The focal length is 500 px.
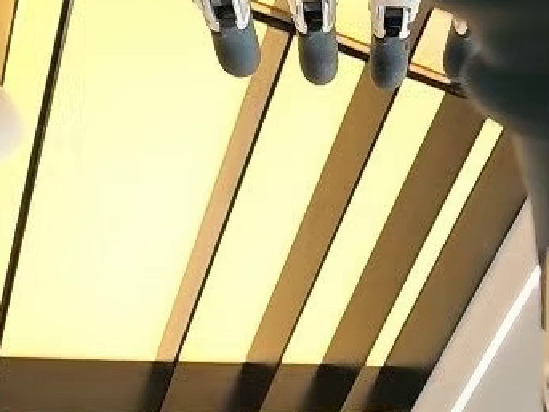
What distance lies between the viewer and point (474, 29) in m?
0.059

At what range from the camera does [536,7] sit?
50 millimetres

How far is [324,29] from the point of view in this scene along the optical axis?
0.168m

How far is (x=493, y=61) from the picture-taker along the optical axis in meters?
0.058

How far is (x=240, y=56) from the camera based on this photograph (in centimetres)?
16.9

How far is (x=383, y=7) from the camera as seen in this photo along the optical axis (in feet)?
0.518

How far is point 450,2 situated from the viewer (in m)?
0.059
